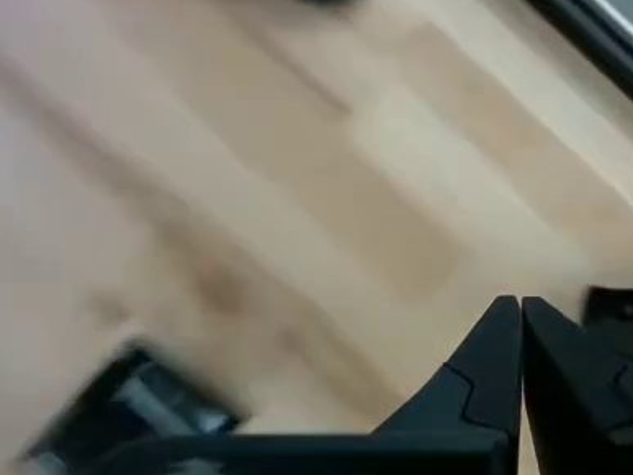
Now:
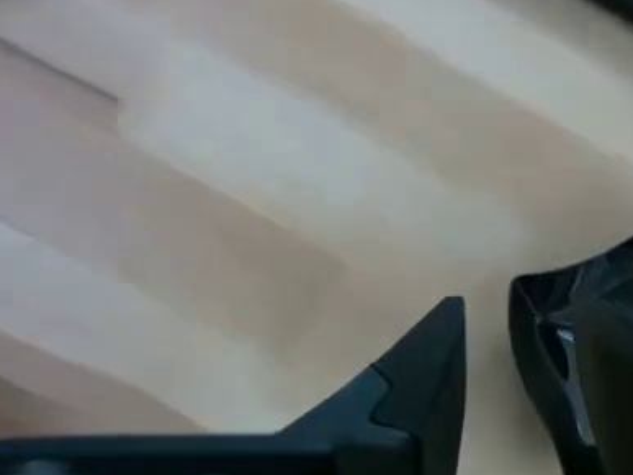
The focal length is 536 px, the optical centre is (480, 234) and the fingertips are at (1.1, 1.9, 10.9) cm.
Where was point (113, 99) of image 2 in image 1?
[345, 111]
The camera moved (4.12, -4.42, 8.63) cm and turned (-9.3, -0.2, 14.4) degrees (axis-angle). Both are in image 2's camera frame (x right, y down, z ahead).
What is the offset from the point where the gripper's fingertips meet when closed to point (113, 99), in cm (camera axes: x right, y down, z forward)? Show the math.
Same point in image 1: (345, 111)
Lens distortion: small
Without the rotation = (345, 111) rotated by (9.3, 0.2, -14.4) degrees = (302, 56)
Shift in x = 302 - 113 = 189 px
Pixels from centre = 302 - 480 = -178 px
Depth = (focal length * move right - pixels from centre * move ahead) / shift = (536 * 4.12 - (-178) * 8.63) / 189 = (2208.32 - (-1536.14)) / 189 = 3744.46 / 189 = 19.8 cm
Right of the camera = (x - centre x) * depth / focal length = (113 - 480) * 19.8 / 536 = -13.6 cm
Down from the camera = (y - centre y) * depth / focal length = (99 - 234) * 19.8 / 536 = -5.0 cm
From the fingertips = (right, down, depth) - fingertips = (-13.6, -5.0, 19.8) - (1.1, 1.9, 10.9) = (-14.7, -6.9, 8.9) cm
Is that point where the fingertips would close? no
